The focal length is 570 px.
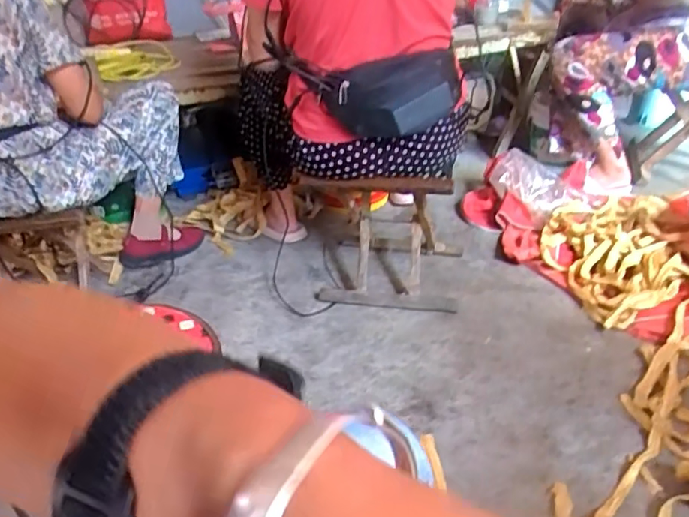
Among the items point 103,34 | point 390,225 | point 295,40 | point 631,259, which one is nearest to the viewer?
point 295,40

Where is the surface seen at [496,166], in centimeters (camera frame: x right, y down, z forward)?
(44.7, -27.1, 169.4)

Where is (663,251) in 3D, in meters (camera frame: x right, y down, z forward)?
(0.766, -0.016, 1.372)

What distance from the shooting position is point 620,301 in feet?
4.198

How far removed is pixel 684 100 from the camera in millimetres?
1983

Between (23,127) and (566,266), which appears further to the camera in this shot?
(566,266)

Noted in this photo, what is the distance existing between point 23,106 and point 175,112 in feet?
1.314

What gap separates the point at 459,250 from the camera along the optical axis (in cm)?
152.7

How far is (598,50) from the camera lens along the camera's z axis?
1737mm

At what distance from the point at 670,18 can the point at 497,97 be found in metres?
0.773

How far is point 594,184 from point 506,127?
15.33 inches

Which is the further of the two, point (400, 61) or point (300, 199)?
point (300, 199)

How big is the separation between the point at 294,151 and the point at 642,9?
1.216 metres

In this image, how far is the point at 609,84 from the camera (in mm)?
1806

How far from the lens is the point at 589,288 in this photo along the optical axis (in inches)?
52.99

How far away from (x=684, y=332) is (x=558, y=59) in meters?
0.941

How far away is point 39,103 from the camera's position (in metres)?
1.136

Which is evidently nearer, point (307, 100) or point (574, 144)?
point (307, 100)

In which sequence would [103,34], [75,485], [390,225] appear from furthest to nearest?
[103,34] → [390,225] → [75,485]

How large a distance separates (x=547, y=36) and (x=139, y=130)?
145.5 centimetres

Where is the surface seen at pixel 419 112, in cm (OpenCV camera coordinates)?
(14.6, -28.2, 111.8)

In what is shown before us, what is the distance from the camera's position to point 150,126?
138.6cm

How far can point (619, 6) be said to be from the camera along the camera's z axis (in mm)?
2170
